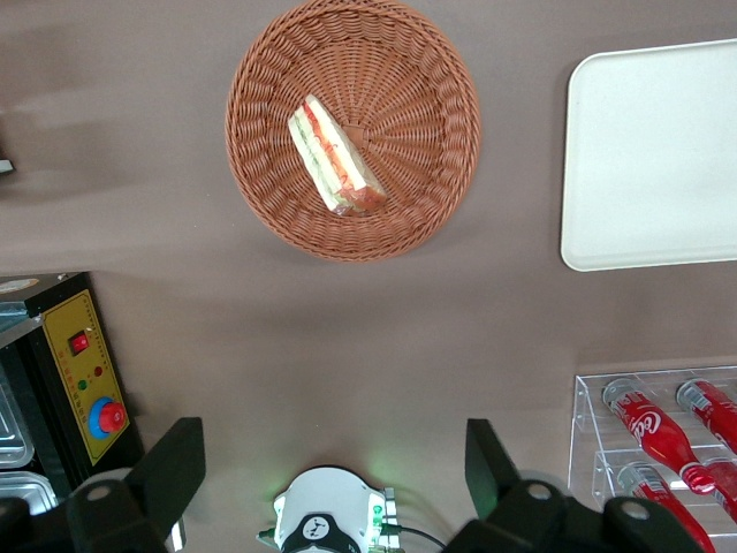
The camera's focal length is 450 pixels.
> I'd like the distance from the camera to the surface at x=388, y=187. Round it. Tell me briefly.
22 inches, roughly.
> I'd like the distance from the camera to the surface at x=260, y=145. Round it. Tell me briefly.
22 inches, roughly.
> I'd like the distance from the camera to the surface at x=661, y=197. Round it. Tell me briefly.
22 inches, roughly.
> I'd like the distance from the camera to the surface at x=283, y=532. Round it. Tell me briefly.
26 inches, roughly.
